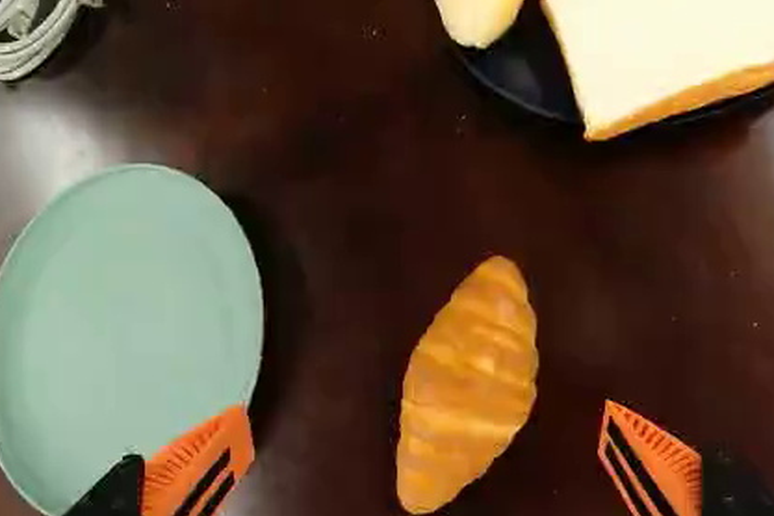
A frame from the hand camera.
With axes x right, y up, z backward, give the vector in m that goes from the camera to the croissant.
0.023, -0.033, -0.214

